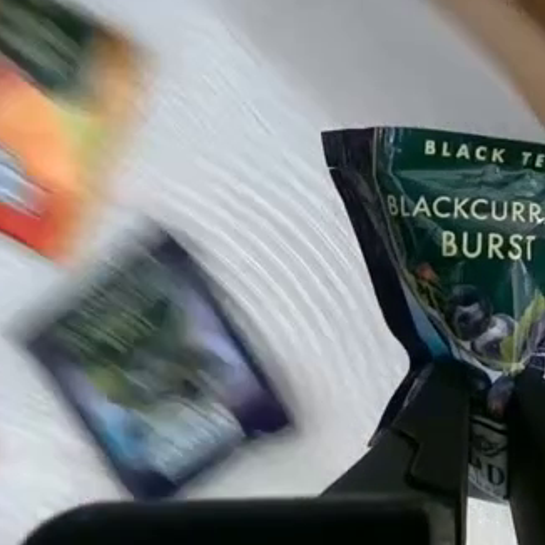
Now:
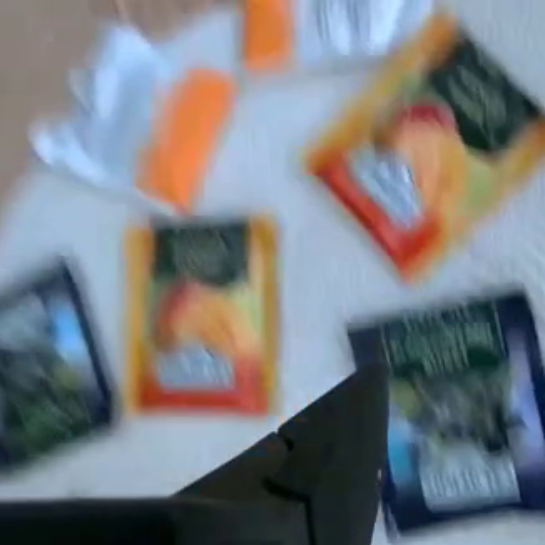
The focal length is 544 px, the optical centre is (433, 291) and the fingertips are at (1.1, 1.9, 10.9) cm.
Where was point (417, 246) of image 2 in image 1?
[47, 222]
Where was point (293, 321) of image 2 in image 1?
out of view
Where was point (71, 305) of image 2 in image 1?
out of view
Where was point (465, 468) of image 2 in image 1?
[180, 425]
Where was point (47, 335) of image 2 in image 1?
out of view
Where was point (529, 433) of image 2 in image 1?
[231, 368]
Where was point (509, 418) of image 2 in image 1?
[206, 362]
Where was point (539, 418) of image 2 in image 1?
[236, 349]
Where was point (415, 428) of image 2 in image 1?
[123, 407]
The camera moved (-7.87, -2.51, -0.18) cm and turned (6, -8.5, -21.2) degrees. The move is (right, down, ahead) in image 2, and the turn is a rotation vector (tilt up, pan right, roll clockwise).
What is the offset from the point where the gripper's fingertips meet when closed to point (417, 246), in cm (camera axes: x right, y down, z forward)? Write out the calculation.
In image 1: (47, 222)
Lens distortion: small
Corrected for the turn = (47, 222) rotated by (-6, 8.5, 21.2) degrees = (196, 174)
Parallax in x = 196 - 417 = -221 px
Pixels from centre = 196 - 433 = -237 px
Depth = (focal length × move right - pixels from centre × move ahead) / parallax = (544 × (-7.87) - (-237) × (-0.18)) / (-221) = (-4281.28 - 42.66) / (-221) = -4323.94 / (-221) = 19.6 cm
Right of the camera = (x - centre x) × depth / focal length = (417 - 433) × 19.6 / 544 = -0.6 cm
Down from the camera = (y - centre y) × depth / focal length = (246 - 291) × 19.6 / 544 = -1.6 cm
Offset = (right, down, depth) - fingertips = (-0.6, -1.6, 19.6) - (1.1, 1.9, 10.9) = (-1.7, -3.5, 8.7) cm
Between the fingers? no
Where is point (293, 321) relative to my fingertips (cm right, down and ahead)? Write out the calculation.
In image 1: out of view, so can't triangulate
Estimated depth ≈ 20.5 cm
Right of the camera = (x - centre x) × depth / focal length = (293 - 433) × 20.5 / 544 = -5.3 cm
Down from the camera = (y - centre y) × depth / focal length = (321 - 291) × 20.5 / 544 = 1.1 cm
Offset = (right, down, depth) - fingertips = (-5.3, 1.1, 20.5) - (1.1, 1.9, 10.9) = (-6.4, -0.8, 9.6) cm
Between the fingers? no
